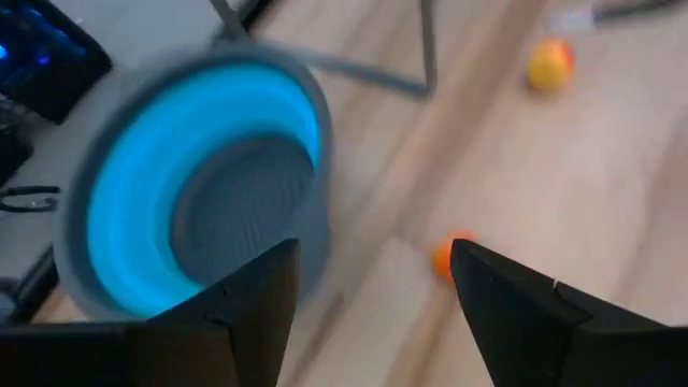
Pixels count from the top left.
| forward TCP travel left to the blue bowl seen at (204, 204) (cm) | 18.3 |
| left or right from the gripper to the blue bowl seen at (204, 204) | left |
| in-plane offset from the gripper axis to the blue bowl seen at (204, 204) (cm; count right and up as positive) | (-13.4, -5.3) |
